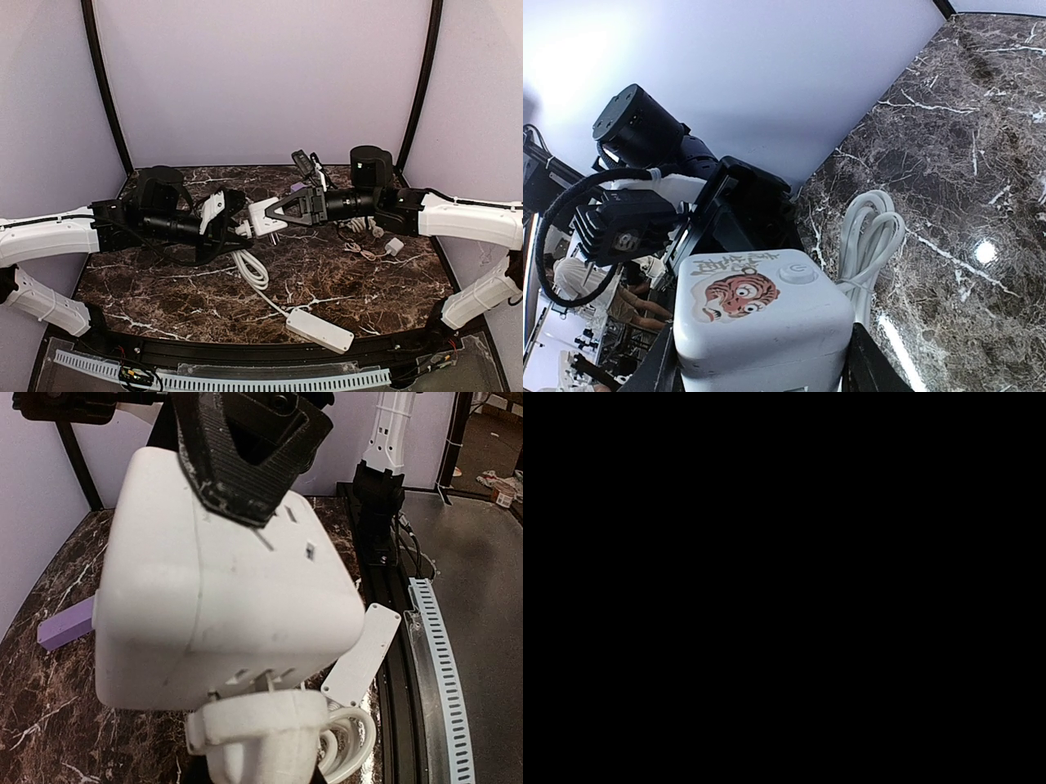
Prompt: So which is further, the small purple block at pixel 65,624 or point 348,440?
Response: Looks like point 348,440.

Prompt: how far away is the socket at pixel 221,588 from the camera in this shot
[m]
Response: It's about 0.047 metres away.

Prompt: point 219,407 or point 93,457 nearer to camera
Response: Point 219,407 is closer.

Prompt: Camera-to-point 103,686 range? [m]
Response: Its depth is about 0.058 metres.

